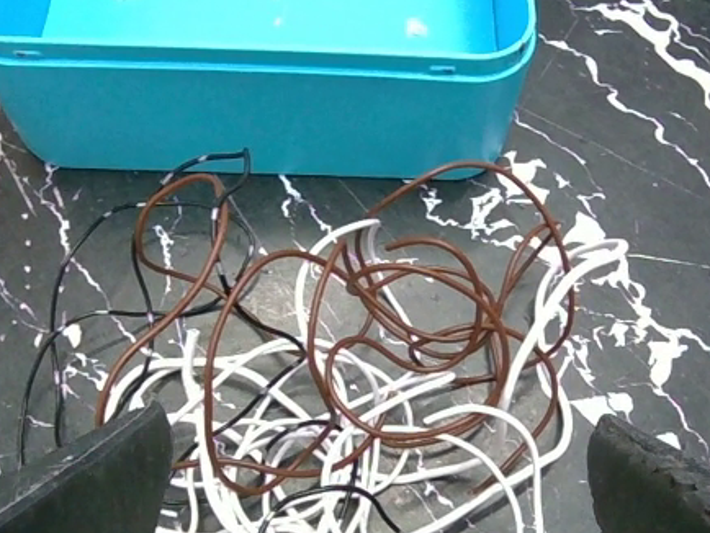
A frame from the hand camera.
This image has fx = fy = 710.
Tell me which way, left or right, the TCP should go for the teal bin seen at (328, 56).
left
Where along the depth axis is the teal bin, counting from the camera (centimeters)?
21.2
